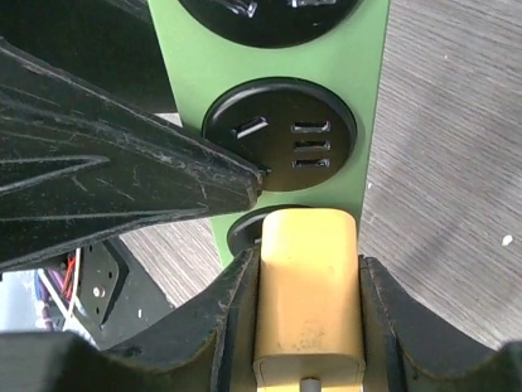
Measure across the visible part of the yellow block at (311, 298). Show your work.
Real span: about 4.4 cm
Edge pixels: (308, 378), (315, 209)
Apparent span = sqrt((315 - 308)^2 + (378 - 209)^2) = 169 px
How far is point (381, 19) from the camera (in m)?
0.098
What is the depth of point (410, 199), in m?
0.261
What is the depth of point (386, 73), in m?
0.270
